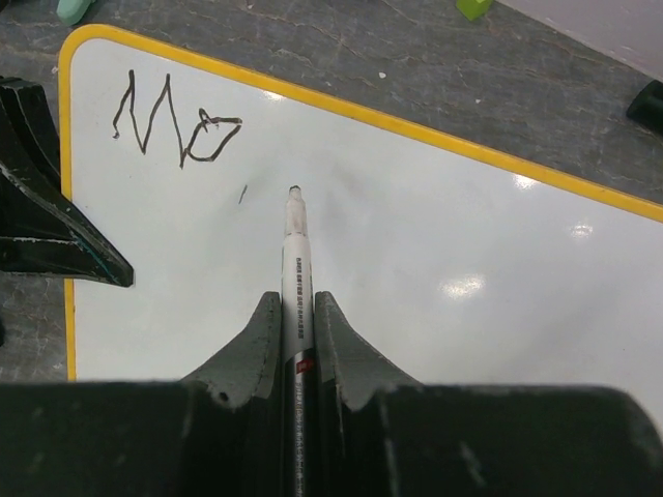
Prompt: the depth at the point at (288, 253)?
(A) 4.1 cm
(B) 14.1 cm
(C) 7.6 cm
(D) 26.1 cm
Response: B

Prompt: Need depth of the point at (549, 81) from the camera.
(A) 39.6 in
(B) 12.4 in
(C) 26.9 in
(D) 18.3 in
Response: D

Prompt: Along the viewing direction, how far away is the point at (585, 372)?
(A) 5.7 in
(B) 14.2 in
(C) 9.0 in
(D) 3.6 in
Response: C

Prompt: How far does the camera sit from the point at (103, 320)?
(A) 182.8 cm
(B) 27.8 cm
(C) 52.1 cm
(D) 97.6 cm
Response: B

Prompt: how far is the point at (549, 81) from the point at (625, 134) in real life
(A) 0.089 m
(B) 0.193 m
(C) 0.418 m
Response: A

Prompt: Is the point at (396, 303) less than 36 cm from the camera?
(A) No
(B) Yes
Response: B

